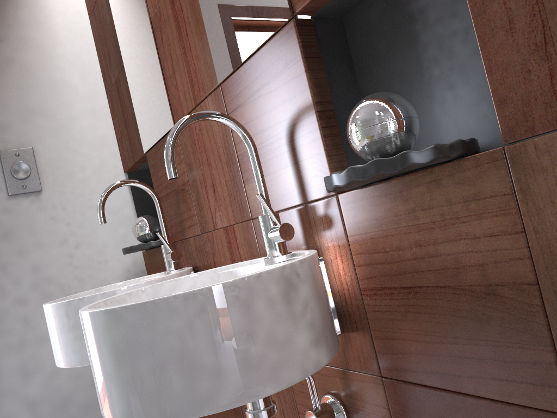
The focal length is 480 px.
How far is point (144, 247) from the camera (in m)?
1.75
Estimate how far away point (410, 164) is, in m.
0.69
